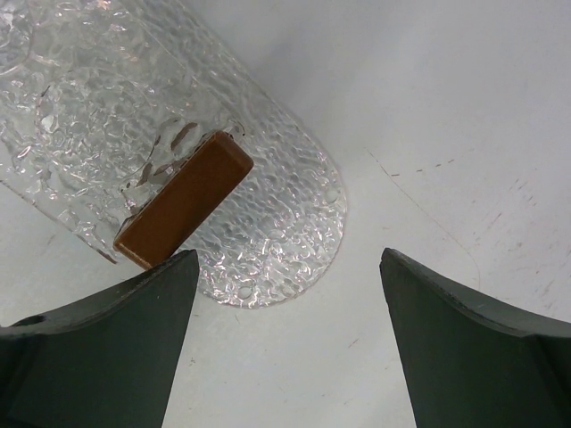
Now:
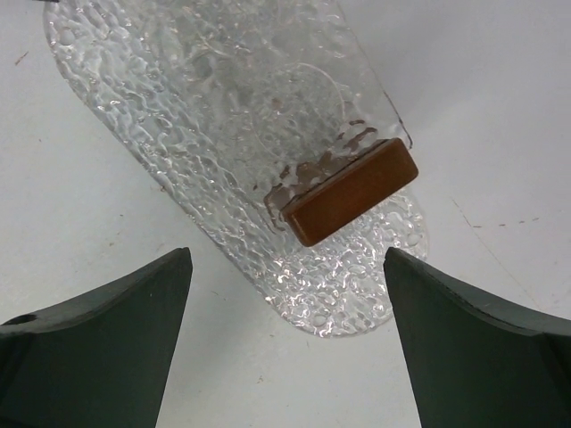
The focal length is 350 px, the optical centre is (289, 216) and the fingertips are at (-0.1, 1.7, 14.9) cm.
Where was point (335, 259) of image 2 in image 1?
[252, 227]
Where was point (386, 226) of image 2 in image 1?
[301, 186]
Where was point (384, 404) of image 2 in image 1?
[322, 364]
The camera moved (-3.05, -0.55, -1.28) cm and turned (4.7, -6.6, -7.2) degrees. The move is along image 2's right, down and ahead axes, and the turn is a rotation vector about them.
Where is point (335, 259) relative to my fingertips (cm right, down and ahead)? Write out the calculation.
Same point in image 1: (252, 227)
Lens distortion: small
Corrected for the turn = (252, 227) rotated by (-4.7, 6.6, 7.2) degrees = (289, 253)
Disparity in x = 289 − 335 = -46 px
Pixels from centre = 289 − 289 = 0 px
Depth = (focal length × move right − pixels from centre × move ahead) / disparity = (350 × (-3.05) − 0 × (-1.28)) / (-46) = (-1067.5 − 0) / (-46) = -1067.5 / (-46) = 23.2 cm
Right of the camera = (x − centre x) × depth / focal length = (335 − 289) × 23.2 / 350 = 3.0 cm
Down from the camera = (y − centre y) × depth / focal length = (259 − 216) × 23.2 / 350 = 2.9 cm
Offset = (right, down, depth) − fingertips = (3.0, 2.9, 23.2) − (-0.1, 1.7, 14.9) = (3.1, 1.2, 8.3) cm
Between the fingers? no
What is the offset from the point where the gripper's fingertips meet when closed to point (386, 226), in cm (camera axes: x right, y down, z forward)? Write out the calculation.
Same point in image 1: (301, 186)
Lens distortion: small
Corrected for the turn = (301, 186) rotated by (-4.7, 6.6, 7.2) degrees = (343, 219)
Disparity in x = 343 − 386 = -43 px
Pixels from centre = 343 − 289 = 54 px
Depth = (focal length × move right − pixels from centre × move ahead) / disparity = (350 × (-3.05) − 54 × (-1.28)) / (-43) = (-1067.5 − (-69.12)) / (-43) = -998.38 / (-43) = 23.2 cm
Right of the camera = (x − centre x) × depth / focal length = (386 − 289) × 23.2 / 350 = 6.4 cm
Down from the camera = (y − centre y) × depth / focal length = (226 − 216) × 23.2 / 350 = 0.7 cm
Offset = (right, down, depth) − fingertips = (6.4, 0.7, 23.2) − (-0.1, 1.7, 14.9) = (6.5, -1.0, 8.3) cm
Between the fingers? no
